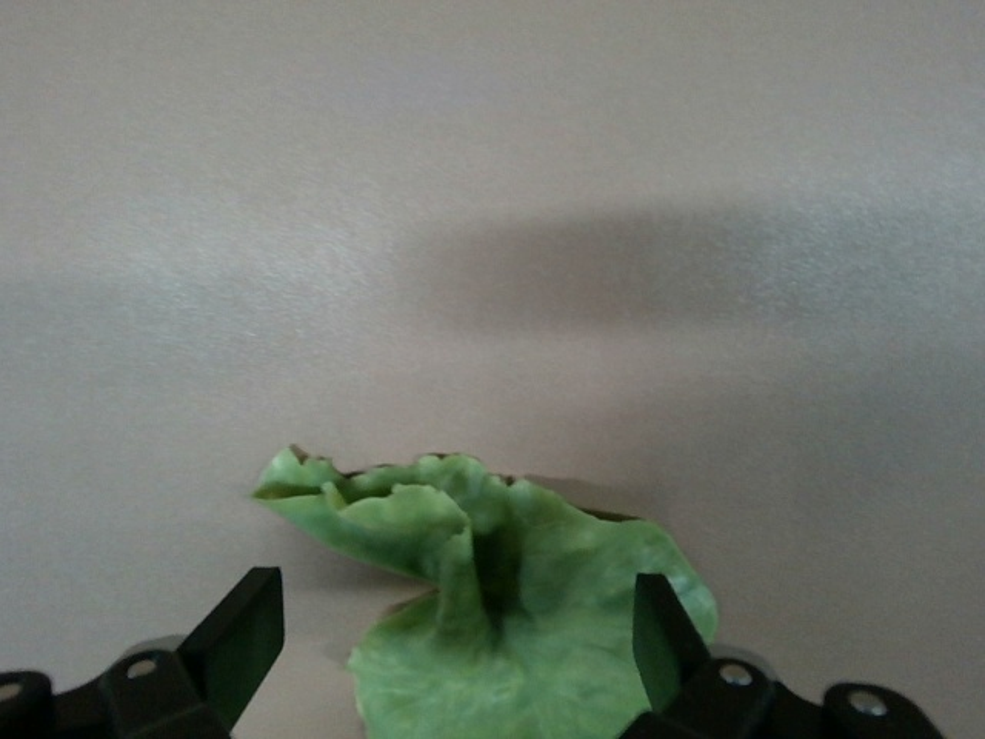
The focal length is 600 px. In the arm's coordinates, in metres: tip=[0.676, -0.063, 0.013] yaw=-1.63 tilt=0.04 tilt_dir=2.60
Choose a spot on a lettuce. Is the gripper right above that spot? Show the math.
Lettuce: pixel (540, 631)
Going straight down, the gripper lands at: (460, 597)
Error right in the image ≈ 0.023 m
Error up in the image ≈ -0.014 m
Image right, in the arm's axes = (cos(yaw), sin(yaw)) = (cos(-1.63), sin(-1.63)) = (-0.059, -0.998)
Image up, in the arm's axes = (-sin(yaw), cos(yaw)) = (0.998, -0.059)
Move = error right × image right + error up × image up = 0.023 × (-0.059, -0.998) + (-0.014) × (0.998, -0.059) = (-0.015, -0.022) m
Target = tip + move = (0.676, -0.063) + (-0.015, -0.022) = (0.661, -0.085) m
Length of the move = √((-0.015)² + (-0.022)²) = 0.027 m
Lined up (within 0.02 m)? 0.027 ≥ 0.02, so no
